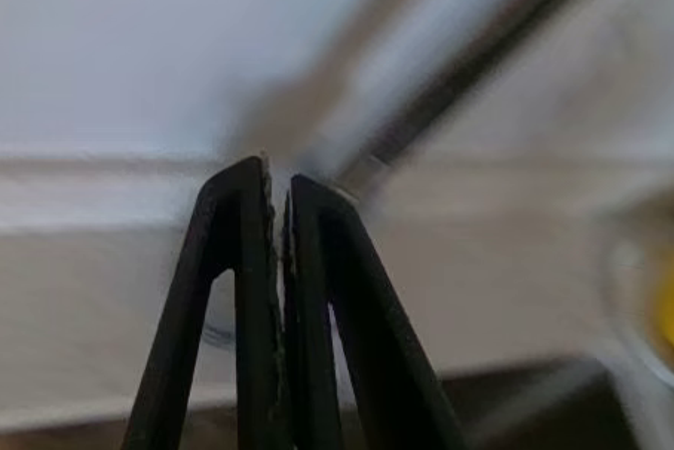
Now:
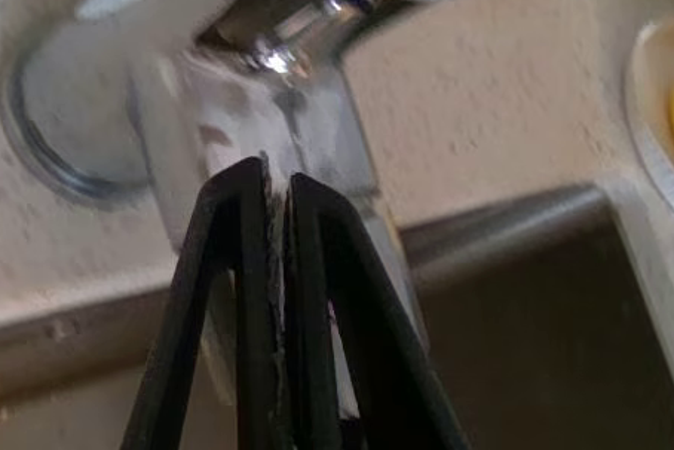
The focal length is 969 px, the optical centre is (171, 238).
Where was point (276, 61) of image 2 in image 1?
hidden
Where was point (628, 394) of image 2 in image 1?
out of view
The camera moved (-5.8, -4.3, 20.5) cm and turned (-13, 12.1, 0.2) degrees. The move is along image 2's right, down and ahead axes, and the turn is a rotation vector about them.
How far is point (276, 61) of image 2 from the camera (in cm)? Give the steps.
In image 1: hidden, so can't triangulate
Depth ~ 21.0 cm
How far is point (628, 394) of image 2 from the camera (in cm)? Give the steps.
In image 1: out of view, so can't triangulate
Depth ~ 42.9 cm
